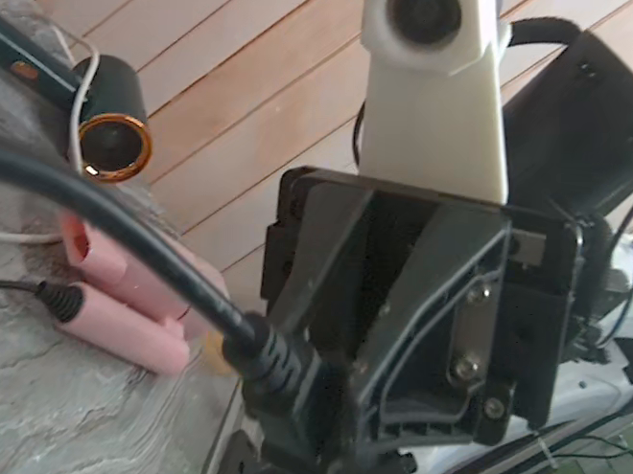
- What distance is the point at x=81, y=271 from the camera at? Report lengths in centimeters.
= 48.8
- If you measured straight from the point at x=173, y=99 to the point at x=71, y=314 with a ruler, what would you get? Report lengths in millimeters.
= 387
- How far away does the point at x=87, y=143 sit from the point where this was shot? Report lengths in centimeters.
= 56.3
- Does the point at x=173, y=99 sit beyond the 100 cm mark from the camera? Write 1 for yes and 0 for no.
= 0
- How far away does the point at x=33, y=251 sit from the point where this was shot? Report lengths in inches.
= 18.1
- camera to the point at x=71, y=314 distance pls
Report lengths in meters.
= 0.433
